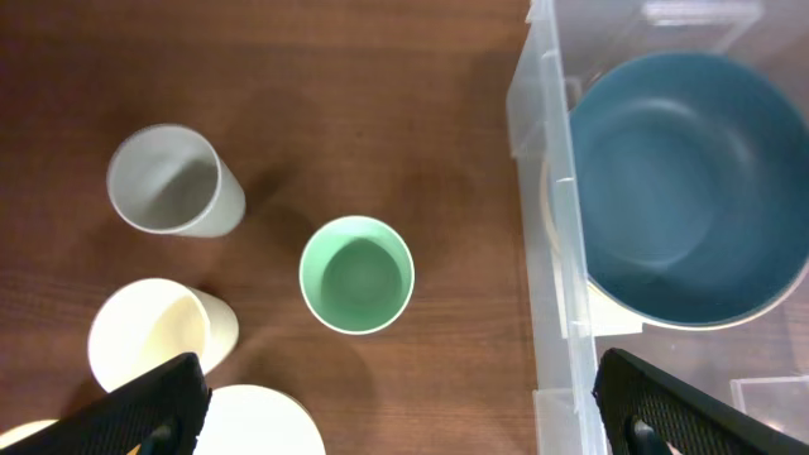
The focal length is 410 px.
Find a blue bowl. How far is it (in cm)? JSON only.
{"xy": [689, 132], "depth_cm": 35.5}
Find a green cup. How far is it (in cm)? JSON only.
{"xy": [358, 276], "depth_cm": 35.2}
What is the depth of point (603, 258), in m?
0.34
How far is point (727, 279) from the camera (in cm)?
32.3
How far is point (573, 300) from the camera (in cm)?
22.6
